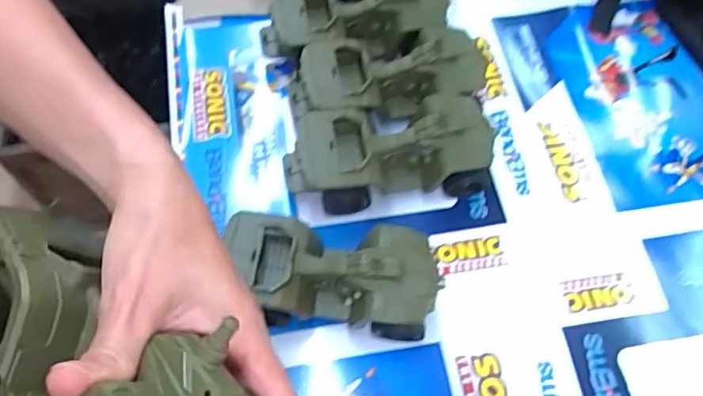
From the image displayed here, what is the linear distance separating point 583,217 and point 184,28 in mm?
464

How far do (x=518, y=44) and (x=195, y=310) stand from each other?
526 millimetres

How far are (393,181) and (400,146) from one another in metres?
0.044

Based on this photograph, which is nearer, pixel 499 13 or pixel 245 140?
pixel 245 140

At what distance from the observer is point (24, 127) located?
0.288 meters

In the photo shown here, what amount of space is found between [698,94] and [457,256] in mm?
327

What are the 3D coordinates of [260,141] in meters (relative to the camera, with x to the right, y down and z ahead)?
(-0.091, -0.057, 0.604)

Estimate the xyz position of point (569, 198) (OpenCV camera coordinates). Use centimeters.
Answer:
(21.0, 0.0, 58.2)

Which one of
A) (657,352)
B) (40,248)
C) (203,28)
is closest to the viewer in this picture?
(40,248)

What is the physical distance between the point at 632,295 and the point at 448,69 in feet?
0.864

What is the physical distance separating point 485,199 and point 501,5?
0.832 ft

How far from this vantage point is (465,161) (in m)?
0.524

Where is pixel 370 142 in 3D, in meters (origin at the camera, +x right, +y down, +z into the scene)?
(0.017, -0.048, 0.526)

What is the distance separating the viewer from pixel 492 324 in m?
0.526

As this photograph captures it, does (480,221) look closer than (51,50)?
No

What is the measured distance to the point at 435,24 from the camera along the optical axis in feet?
1.985

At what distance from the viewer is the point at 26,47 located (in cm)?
27.1

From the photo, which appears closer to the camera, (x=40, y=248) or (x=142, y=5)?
(x=40, y=248)

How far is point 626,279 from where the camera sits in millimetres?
547

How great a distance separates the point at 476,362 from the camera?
0.510m

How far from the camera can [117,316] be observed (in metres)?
0.231

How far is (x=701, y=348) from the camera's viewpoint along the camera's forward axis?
1.710 ft

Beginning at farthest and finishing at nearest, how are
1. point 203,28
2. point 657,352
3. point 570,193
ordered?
point 203,28
point 570,193
point 657,352
